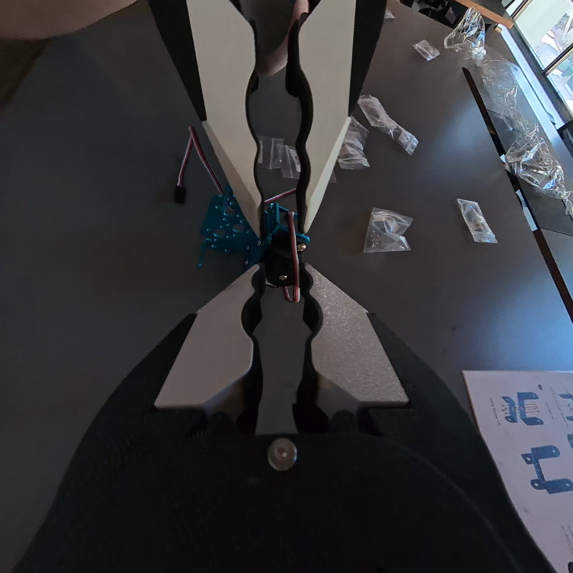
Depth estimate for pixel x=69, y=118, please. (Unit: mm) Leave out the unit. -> 195
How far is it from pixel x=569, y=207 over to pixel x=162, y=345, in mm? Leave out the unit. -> 596
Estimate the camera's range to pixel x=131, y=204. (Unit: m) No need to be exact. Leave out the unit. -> 0.18
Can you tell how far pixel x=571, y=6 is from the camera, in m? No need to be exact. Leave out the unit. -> 2.78
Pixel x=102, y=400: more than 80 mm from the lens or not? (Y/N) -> Y
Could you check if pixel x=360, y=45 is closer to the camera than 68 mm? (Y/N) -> N
